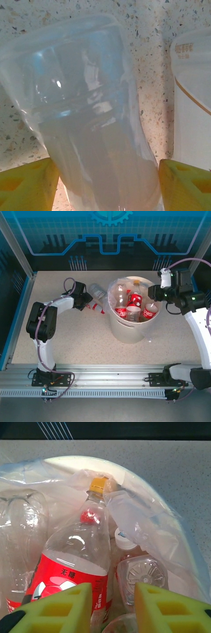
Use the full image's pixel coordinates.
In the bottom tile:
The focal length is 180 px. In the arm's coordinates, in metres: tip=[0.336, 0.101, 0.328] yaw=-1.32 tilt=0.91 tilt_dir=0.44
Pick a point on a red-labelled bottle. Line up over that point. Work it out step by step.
Red-labelled bottle: pixel (71, 570)
Spot straight below the gripper: (148, 602)
Offset right in the picture ~ -0.048 m
Offset up in the picture ~ 0.023 m
Picture right, in the arm's axes = (cos(yaw), sin(yaw)) = (cos(-1.32), sin(-1.32)) = (0.248, -0.969)
Picture up, in the arm's axes = (-sin(yaw), cos(yaw)) = (0.969, 0.248)
Move = offset right * picture right + offset up * picture up = -0.048 * (0.248, -0.969) + 0.023 * (0.969, 0.248) = (0.010, 0.052) m
Goal = tip + move = (0.336, 0.101) + (0.010, 0.052) = (0.346, 0.153) m
Length of the move = sqrt(0.010**2 + 0.052**2) = 0.053 m
Lined up before the move (within 0.02 m)? 0.053 >= 0.02, so no
